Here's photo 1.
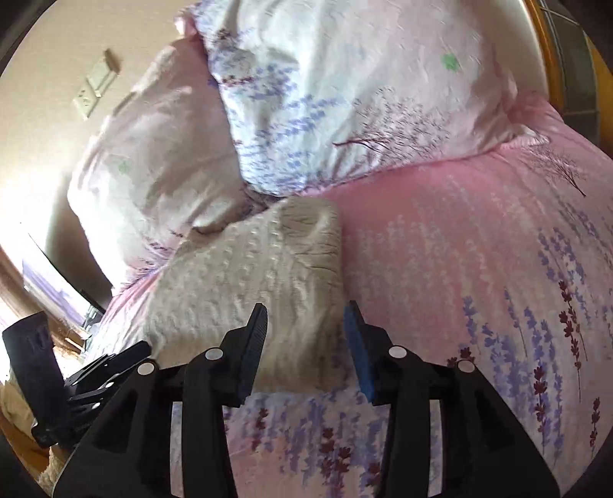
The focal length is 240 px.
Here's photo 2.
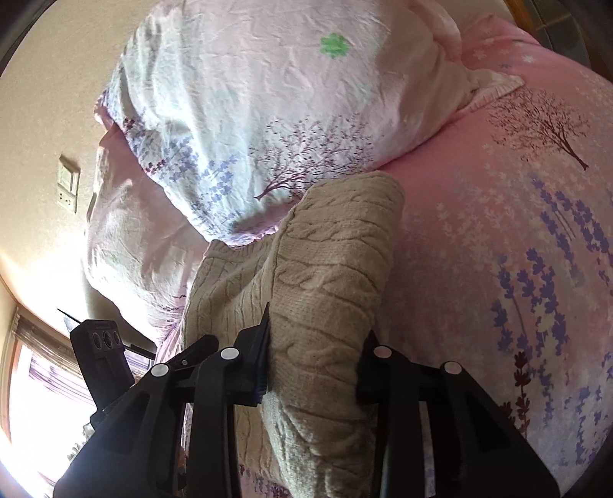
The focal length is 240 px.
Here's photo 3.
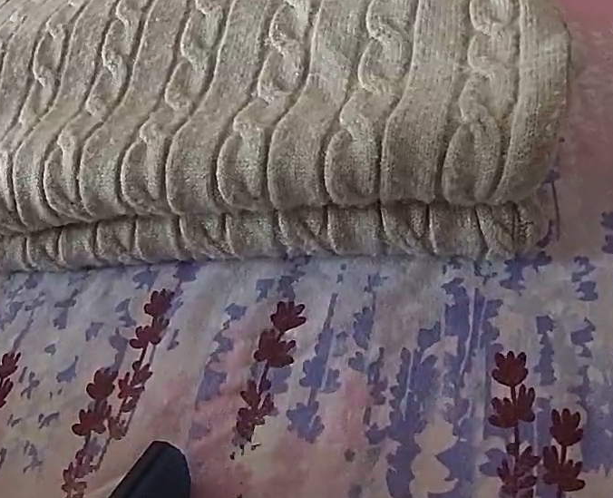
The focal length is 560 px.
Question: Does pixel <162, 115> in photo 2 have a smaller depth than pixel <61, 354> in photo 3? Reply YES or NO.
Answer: NO

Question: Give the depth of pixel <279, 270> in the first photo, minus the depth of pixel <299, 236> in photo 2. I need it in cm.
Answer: 6.0 centimeters

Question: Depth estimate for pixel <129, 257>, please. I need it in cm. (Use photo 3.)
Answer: 15.3 centimeters

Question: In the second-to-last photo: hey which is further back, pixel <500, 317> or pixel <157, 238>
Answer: pixel <157, 238>

